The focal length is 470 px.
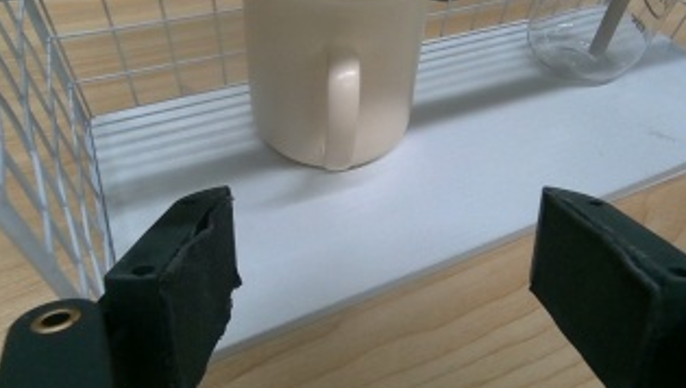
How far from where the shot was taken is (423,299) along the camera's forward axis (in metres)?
0.216

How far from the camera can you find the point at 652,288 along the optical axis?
6.9 centimetres

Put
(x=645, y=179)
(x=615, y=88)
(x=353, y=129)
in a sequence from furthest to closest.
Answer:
(x=615, y=88) > (x=645, y=179) > (x=353, y=129)

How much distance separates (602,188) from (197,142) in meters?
0.212

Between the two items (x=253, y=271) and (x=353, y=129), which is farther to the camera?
(x=253, y=271)

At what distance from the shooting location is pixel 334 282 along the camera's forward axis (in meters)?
0.200

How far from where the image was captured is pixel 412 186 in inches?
9.32

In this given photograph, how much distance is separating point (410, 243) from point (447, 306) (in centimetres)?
3.3

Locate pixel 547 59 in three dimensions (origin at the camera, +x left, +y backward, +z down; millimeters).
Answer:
(-129, -297, -84)

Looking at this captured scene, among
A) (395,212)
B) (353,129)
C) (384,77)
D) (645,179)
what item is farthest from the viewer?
(645,179)

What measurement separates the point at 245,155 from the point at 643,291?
0.199 metres

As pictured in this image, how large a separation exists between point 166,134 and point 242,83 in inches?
2.20

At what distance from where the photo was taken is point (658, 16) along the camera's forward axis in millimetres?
264

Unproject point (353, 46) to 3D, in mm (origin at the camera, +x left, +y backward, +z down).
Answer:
(-4, -182, -57)

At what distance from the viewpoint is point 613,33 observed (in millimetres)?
267

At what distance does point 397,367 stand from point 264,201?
3.74 inches

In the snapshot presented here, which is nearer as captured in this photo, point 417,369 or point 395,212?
point 417,369

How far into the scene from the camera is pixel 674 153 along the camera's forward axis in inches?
10.45

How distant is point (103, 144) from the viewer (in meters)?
0.241

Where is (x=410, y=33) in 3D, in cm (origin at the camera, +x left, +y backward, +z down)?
(-2.8, -19.4, -6.6)

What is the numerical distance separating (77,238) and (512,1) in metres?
0.377

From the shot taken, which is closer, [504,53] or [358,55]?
[358,55]

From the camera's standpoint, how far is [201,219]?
0.083m
